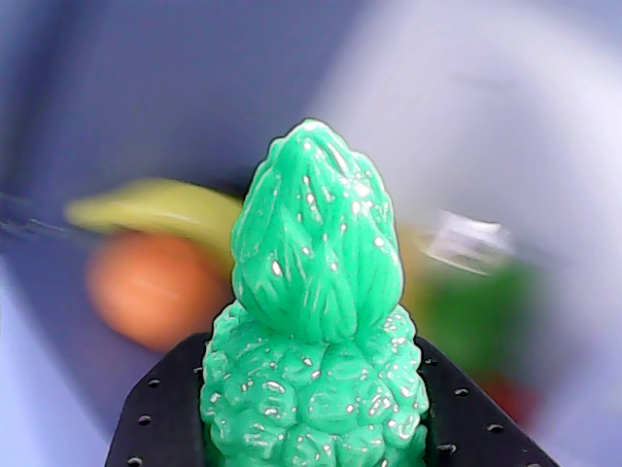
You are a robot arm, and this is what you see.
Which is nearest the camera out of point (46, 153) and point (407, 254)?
point (46, 153)

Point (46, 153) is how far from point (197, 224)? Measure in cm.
9.8 cm

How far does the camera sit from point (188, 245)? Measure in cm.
37.9 cm

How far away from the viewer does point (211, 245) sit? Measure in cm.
38.3 cm

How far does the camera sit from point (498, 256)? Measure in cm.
40.5 cm

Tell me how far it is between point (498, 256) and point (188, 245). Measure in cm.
19.4 cm

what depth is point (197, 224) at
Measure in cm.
38.7 cm

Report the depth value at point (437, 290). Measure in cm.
39.9 cm

